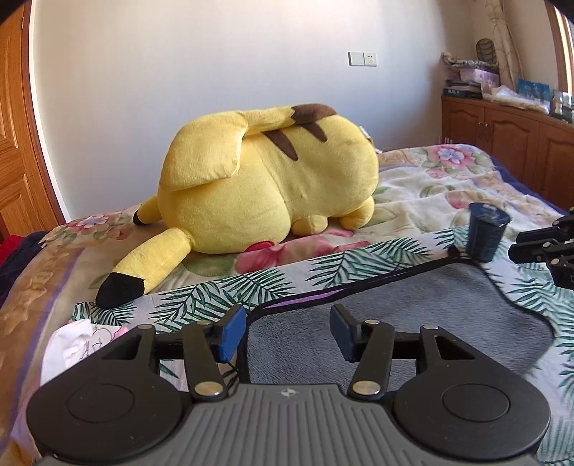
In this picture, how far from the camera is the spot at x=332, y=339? 22.5 cm
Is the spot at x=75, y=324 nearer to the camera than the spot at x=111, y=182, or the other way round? The spot at x=75, y=324
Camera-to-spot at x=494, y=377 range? 5.3 cm
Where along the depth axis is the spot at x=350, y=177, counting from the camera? 40.6 cm
